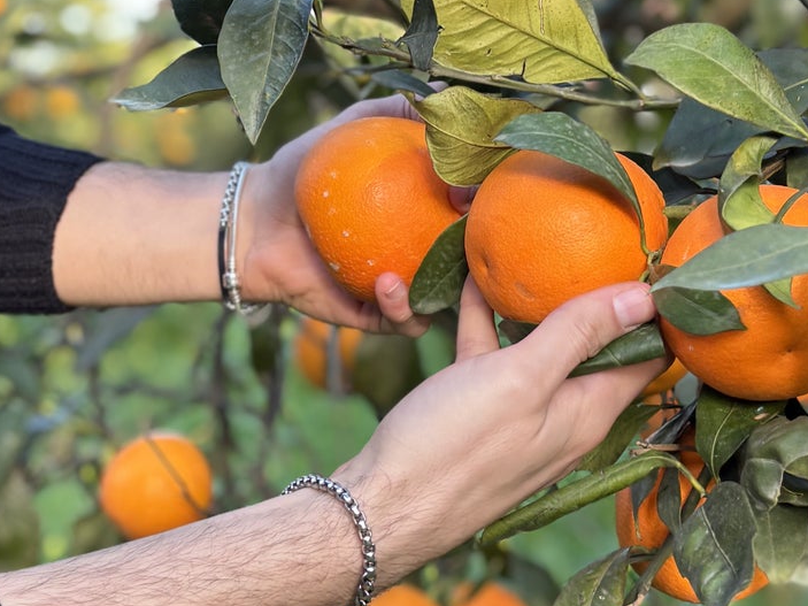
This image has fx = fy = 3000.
(1) In three-dimensional space, how far apart are the orange fruit @ (x=767, y=321) and the beaded silver bracelet @ (x=368, y=562)? Report lengths in centimetres. Just the number.
Solution: 17.7
(2) How far away from the viewer does the beaded silver bracelet @ (x=368, y=562) sit? Report lengths in centimetres. Just the number.
Solution: 103.2
(3) which one is more distant the spot at pixel (x=460, y=446) or the spot at pixel (x=230, y=260)
Solution: spot at pixel (x=230, y=260)
(4) How far do you reckon the spot at pixel (x=533, y=37) is from the spot at pixel (x=460, y=446)? Report lengths in centimetres. Just the number.
Solution: 13.9
(5) Estimate the distance between the camera and the orange fruit @ (x=767, y=321). Report lengths in centimetres. Just the number.
Solution: 93.3
(6) What's the range from the camera to the spot at pixel (x=533, y=37)? Report lengths in centimetres. Just the number.
Solution: 98.0
